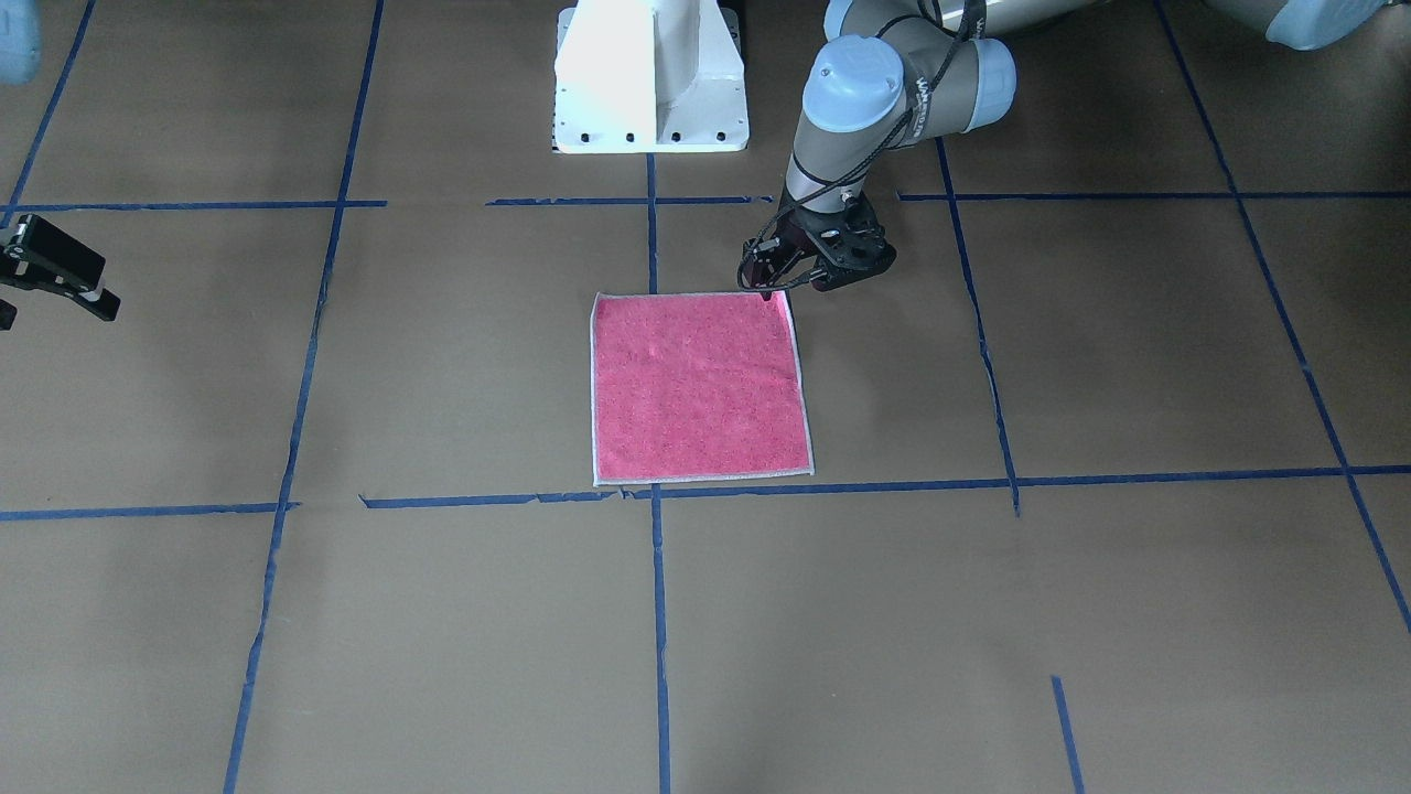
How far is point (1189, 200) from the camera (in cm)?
103.7
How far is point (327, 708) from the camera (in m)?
0.73
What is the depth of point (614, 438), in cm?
85.7
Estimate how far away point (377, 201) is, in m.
0.97
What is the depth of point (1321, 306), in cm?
97.4
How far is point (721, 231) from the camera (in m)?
0.98
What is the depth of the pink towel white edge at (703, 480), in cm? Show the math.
Edges: (594, 485), (812, 476)
True size ≈ 24.2 cm
Apparent size = sqrt((812 - 594)^2 + (485 - 476)^2) = 218 px
Focal length ≈ 760 px
Distance = focal length * true size / apparent size = 760 * 24.2 / 218 = 84.4 cm
